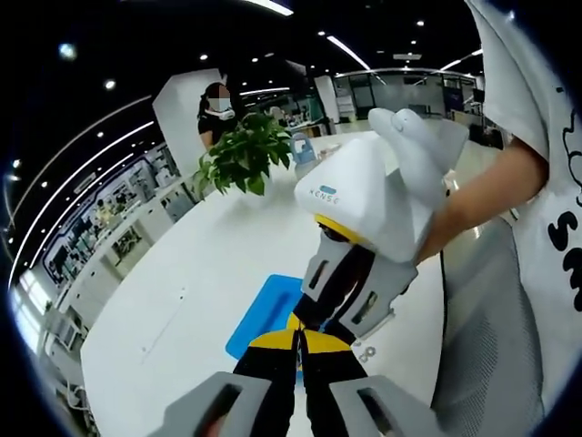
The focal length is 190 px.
distance camera the point at (x=245, y=157)
(A) 34.4 cm
(B) 51.7 cm

B

At what distance from the camera does the point at (x=380, y=189) appear?
(A) 8.0 cm
(B) 4.5 cm

A

How far do you reckon the point at (x=380, y=189) is from the point at (x=186, y=204)?
(A) 358.5 cm
(B) 216.4 cm

A

Depth estimate for the point at (x=227, y=318), please.
(A) 22.6 cm
(B) 55.3 cm
(C) 35.4 cm
(D) 14.5 cm

C

So how far is the point at (x=263, y=148) from the point at (x=245, y=157)?
(A) 6.9 cm
(B) 1.0 cm
(C) 1.9 cm
(D) 3.7 cm

A

Distance from camera: which is greater, the point at (x=376, y=279) or the point at (x=146, y=223)?
(A) the point at (x=146, y=223)
(B) the point at (x=376, y=279)

A

